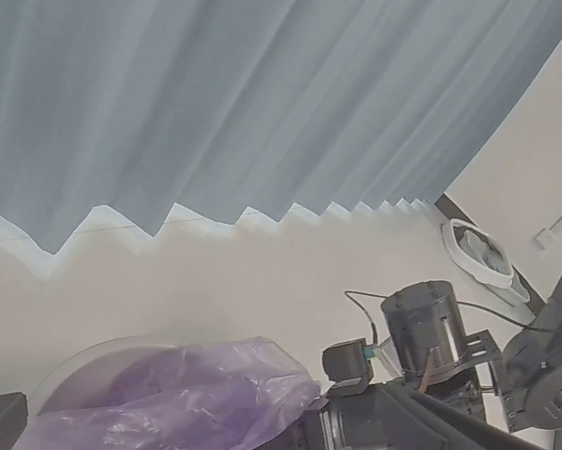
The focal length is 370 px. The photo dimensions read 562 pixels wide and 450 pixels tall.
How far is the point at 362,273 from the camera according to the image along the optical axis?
3.589 ft

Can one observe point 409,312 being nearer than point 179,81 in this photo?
Yes

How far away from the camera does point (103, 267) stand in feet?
1.924

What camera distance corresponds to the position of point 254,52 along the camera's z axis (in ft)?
1.581

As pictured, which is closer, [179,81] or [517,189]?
[179,81]

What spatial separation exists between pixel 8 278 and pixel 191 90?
0.401 meters

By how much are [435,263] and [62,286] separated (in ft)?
4.543

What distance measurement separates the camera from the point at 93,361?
0.830 feet

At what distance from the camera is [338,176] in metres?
1.063

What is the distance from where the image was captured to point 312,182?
39.36 inches

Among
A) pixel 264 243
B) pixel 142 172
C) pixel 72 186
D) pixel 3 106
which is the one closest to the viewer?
pixel 3 106

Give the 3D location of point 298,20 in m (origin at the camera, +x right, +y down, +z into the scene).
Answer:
(0.039, -0.328, 0.560)

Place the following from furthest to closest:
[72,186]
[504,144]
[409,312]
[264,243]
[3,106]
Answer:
1. [504,144]
2. [264,243]
3. [72,186]
4. [3,106]
5. [409,312]

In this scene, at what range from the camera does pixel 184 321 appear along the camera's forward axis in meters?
0.613

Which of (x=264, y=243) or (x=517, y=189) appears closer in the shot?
(x=264, y=243)

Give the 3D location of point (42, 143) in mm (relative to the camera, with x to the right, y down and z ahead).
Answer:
(-297, -104, 398)

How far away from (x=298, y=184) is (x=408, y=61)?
394 millimetres

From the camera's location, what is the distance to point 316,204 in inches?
44.15

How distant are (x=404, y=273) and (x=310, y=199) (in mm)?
457

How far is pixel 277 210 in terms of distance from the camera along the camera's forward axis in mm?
957

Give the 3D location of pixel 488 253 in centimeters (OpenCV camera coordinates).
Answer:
(106.4, 14.5, 184.0)

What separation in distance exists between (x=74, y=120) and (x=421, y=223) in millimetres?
1639

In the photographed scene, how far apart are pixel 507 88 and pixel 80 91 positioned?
1648 millimetres
